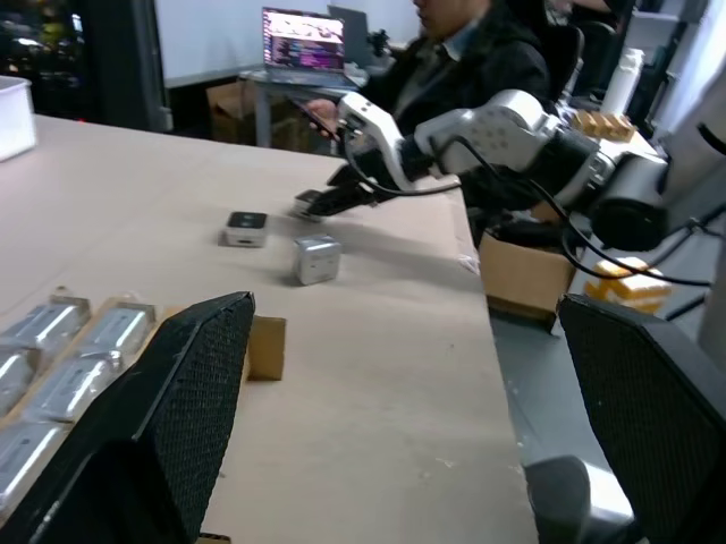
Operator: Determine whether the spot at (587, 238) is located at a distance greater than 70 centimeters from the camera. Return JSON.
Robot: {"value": false}
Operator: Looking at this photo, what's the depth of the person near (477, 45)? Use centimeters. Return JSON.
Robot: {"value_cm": 92.1}
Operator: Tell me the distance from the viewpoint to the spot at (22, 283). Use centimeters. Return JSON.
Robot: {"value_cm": 37.0}
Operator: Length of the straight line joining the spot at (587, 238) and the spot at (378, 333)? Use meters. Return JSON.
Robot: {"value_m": 0.223}
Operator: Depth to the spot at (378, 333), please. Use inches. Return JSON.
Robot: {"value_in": 14.4}
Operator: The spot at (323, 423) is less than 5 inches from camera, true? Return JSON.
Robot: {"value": false}
